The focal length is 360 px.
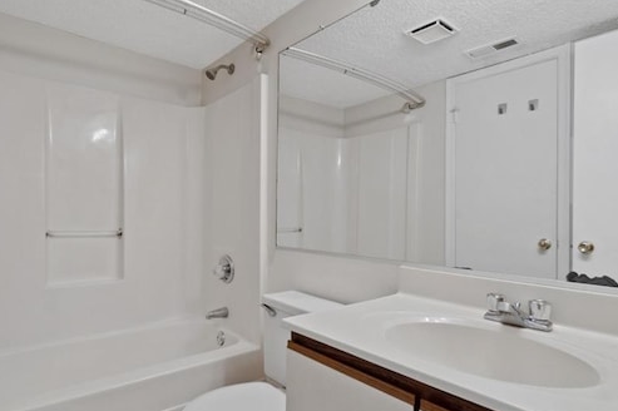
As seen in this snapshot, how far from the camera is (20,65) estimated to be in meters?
1.97

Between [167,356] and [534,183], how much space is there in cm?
231

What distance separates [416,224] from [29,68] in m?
2.32

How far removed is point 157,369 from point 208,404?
42 cm

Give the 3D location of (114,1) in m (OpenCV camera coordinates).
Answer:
(-1.02, -1.07, 1.80)

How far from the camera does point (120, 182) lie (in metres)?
2.31

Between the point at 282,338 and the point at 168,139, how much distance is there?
1.65 m

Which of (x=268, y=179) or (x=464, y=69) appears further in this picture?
(x=268, y=179)

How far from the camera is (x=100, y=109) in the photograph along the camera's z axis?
2.21 meters

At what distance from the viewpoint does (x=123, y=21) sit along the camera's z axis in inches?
78.5

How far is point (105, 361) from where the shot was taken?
2138mm

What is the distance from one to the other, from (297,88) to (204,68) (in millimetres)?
1166

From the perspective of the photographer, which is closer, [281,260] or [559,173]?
[559,173]

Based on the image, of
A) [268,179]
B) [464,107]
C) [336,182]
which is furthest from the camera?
[268,179]

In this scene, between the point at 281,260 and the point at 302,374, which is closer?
the point at 302,374

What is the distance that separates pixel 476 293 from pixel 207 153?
2065mm

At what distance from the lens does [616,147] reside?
3.19ft

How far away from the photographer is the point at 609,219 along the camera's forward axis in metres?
0.99

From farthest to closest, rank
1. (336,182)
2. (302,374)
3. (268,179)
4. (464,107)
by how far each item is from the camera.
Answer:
(268,179), (336,182), (464,107), (302,374)

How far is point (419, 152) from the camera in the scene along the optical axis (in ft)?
4.58

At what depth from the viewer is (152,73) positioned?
8.13ft

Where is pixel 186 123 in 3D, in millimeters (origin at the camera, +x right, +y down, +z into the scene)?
(-918, -610, 2594)

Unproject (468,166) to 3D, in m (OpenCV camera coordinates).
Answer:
(0.54, -0.13, 1.26)
